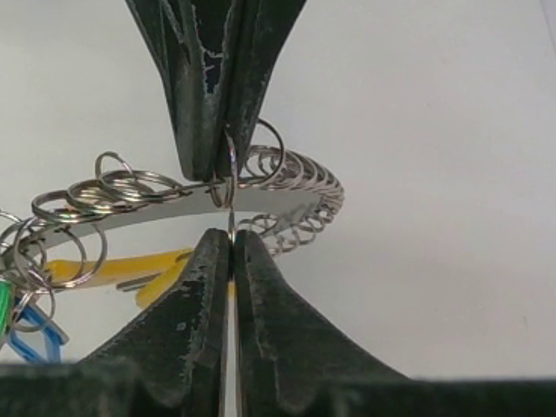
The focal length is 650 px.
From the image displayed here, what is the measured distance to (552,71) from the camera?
813 mm

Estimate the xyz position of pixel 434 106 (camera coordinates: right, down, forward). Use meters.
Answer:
(0.156, -0.103, 0.657)

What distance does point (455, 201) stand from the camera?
624mm

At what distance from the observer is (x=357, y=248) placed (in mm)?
533

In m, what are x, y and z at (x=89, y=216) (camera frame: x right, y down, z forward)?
(-0.047, 0.002, 0.159)

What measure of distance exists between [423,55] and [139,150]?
0.356 meters

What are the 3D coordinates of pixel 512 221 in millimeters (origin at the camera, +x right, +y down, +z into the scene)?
(233, 12, 664)

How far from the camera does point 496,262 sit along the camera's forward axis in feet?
2.051

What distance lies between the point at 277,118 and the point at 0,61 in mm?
219

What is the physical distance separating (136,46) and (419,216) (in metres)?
0.287

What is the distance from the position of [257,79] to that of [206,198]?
0.136 feet

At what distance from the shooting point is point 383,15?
2.173 feet

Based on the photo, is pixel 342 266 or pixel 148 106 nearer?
pixel 148 106

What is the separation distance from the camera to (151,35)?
0.168 m

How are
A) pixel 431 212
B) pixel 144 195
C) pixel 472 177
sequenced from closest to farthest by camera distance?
pixel 144 195 < pixel 431 212 < pixel 472 177

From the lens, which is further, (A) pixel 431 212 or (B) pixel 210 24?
(A) pixel 431 212

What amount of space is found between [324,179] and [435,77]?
0.500m

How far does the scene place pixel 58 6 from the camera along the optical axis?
17.76 inches

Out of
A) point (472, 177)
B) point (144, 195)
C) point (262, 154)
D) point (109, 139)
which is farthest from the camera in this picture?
point (472, 177)

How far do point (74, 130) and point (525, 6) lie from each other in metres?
0.642

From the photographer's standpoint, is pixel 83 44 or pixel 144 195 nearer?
pixel 144 195

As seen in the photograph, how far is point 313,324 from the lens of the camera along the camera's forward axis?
0.306ft

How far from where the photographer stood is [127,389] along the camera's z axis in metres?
0.034
